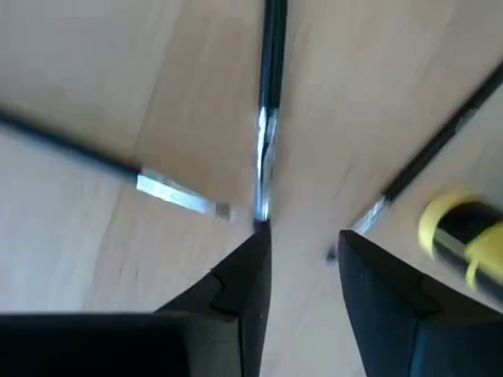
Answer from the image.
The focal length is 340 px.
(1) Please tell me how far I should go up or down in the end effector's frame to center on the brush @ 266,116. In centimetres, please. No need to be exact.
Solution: 4 up
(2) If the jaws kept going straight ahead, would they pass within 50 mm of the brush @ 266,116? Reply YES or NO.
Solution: YES
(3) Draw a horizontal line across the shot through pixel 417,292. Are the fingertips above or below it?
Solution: above
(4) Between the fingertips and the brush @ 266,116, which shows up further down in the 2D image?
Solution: the fingertips
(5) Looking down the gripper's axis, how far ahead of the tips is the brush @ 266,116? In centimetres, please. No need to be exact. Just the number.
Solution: 3
